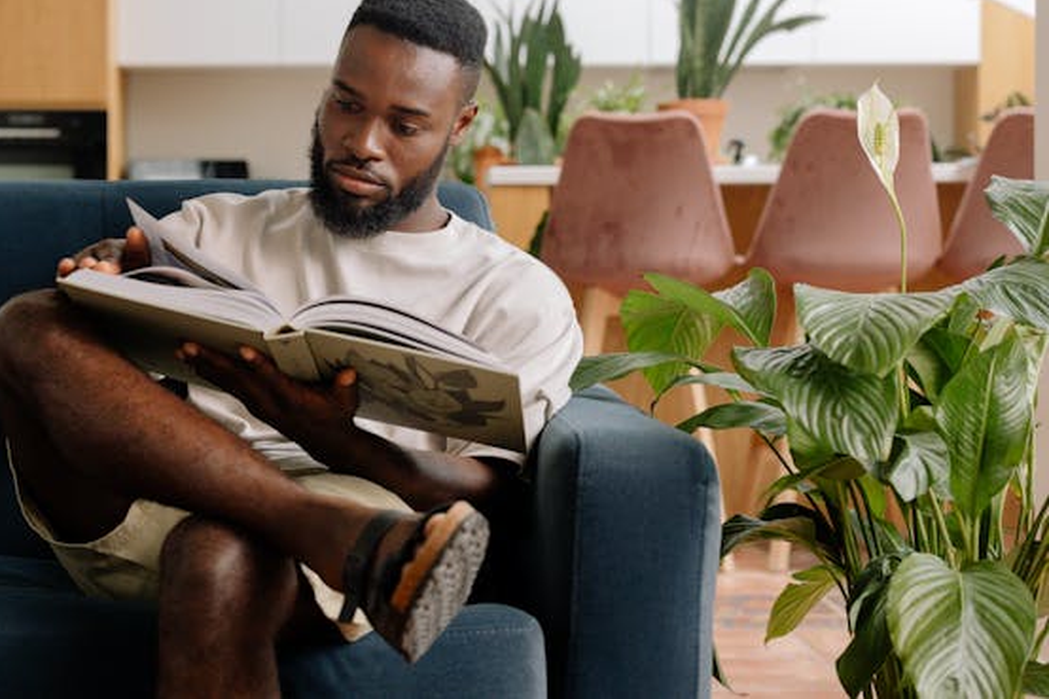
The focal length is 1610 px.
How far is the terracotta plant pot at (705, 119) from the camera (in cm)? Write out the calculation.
Edge pixels: (660, 103), (721, 160)
Physical size ≈ 21.6 cm
Apparent size = √((721 − 660)² + (160 − 103)²) = 83 px
Depth = focal length × physical size / apparent size = 1610 × 21.6 / 83 = 419.0 cm
